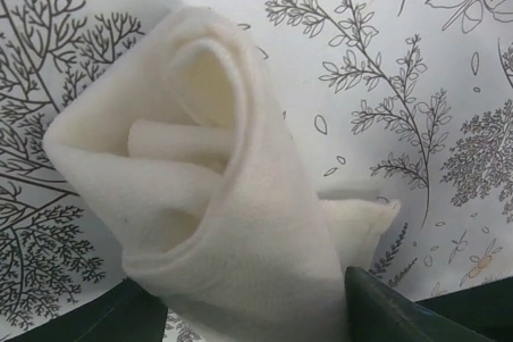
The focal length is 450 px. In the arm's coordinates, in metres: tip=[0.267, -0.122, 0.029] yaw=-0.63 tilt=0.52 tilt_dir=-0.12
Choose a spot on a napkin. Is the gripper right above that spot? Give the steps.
Napkin: at (175, 148)
Going straight down, the gripper lands at: (254, 275)
Gap right in the picture ~ -0.022 m
Gap up in the picture ~ 0.053 m
Picture right, in the arm's axes = (cos(yaw), sin(yaw)) = (cos(-0.63), sin(-0.63)) = (0.808, -0.589)
Picture up, in the arm's axes = (-sin(yaw), cos(yaw)) = (0.589, 0.808)
Move = gap right * picture right + gap up * picture up = -0.022 * (0.808, -0.589) + 0.053 * (0.589, 0.808) = (0.013, 0.056) m
Goal = tip + move = (0.267, -0.122) + (0.013, 0.056) = (0.280, -0.066) m
Length of the move = sqrt(0.013**2 + 0.056**2) = 0.057 m
Lined up (within 0.02 m)? 0.057 >= 0.02, so no
